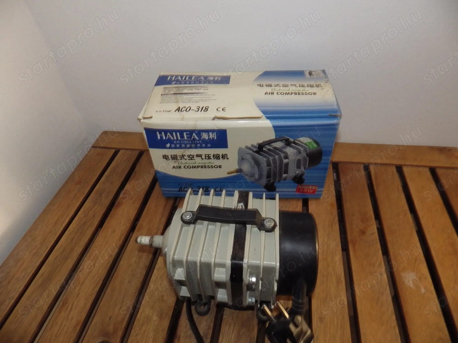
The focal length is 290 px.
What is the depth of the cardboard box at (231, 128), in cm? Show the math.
Edge pixels: (138, 117), (341, 117)
Real span ~ 33.7 cm
Apparent span = 341 - 138 = 203 px
Distance from the camera = focal length * real span / apparent span = 290 * 33.7 / 203 = 48.1 cm
